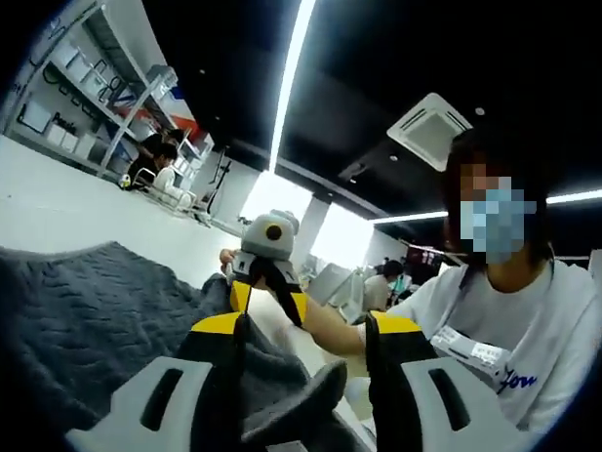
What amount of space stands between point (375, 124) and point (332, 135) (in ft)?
3.005

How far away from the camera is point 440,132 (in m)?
1.532

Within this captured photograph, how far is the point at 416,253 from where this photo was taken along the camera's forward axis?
2.427m

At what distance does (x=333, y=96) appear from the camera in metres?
2.364

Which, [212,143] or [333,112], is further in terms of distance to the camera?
[212,143]

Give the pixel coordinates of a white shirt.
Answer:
[496,312]

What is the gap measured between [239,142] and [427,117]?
4.698 metres

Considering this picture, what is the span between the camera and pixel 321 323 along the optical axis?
0.381 m

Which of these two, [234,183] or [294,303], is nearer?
[294,303]

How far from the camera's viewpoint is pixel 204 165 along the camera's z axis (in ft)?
17.570

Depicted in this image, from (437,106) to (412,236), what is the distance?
4.848 meters

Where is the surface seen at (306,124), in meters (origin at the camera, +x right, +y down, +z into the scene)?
(0.096, -1.747, 3.258)

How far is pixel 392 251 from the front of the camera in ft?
19.158

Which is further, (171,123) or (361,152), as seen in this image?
(361,152)

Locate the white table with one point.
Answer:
(46, 206)

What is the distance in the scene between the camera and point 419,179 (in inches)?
130.22

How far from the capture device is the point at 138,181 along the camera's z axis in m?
1.072

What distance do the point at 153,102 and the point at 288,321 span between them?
3214 mm

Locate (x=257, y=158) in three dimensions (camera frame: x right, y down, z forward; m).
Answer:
(-1.303, -1.987, 5.795)

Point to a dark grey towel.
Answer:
(96, 312)
